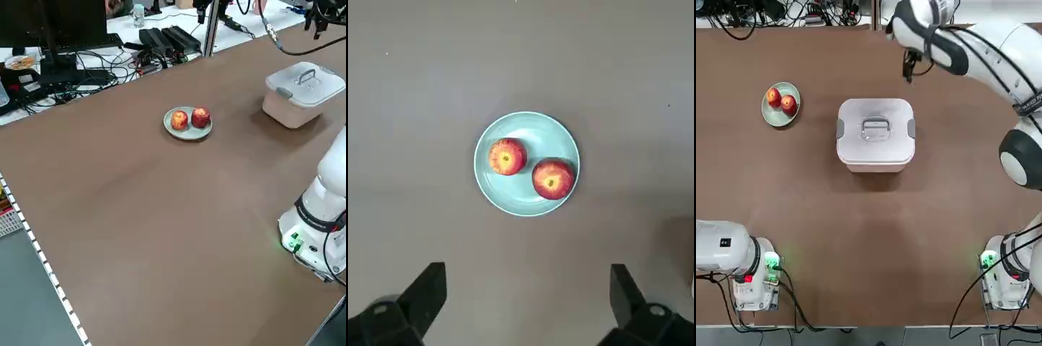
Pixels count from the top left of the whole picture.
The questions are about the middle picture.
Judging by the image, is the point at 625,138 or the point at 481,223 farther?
the point at 481,223

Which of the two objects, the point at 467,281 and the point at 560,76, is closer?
the point at 560,76

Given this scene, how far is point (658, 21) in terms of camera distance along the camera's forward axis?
48.2 centimetres

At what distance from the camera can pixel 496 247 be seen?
1.939ft

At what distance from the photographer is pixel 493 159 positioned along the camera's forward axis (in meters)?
0.49

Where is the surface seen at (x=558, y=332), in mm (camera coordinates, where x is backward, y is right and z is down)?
(-606, 84, 354)

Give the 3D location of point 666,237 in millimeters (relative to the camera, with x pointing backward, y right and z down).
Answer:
(-543, 295, 131)

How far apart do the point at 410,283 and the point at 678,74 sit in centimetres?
69.4

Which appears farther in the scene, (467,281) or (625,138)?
(467,281)

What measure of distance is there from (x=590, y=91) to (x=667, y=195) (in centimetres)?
25.5

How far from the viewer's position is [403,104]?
0.56 m

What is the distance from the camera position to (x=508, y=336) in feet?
2.04

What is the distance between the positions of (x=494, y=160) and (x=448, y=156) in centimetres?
12.7

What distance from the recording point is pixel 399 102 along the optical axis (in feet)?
1.85

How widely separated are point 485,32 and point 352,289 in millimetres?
619

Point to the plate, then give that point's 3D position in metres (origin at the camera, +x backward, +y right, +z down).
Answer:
[526, 201], at (-0.552, 0.013, 0.056)

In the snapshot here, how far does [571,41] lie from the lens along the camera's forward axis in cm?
50.6

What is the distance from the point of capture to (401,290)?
63.5cm
